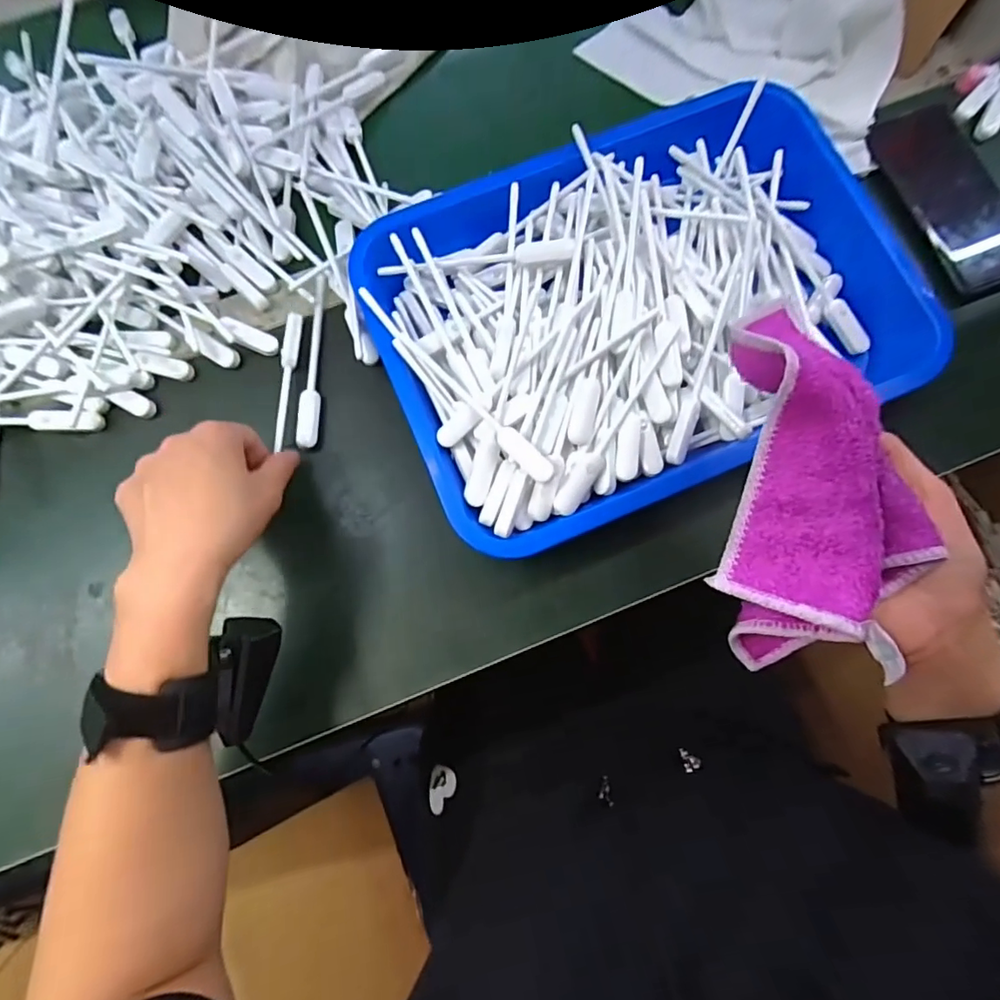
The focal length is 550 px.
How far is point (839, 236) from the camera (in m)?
0.37
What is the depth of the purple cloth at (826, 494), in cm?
26.7
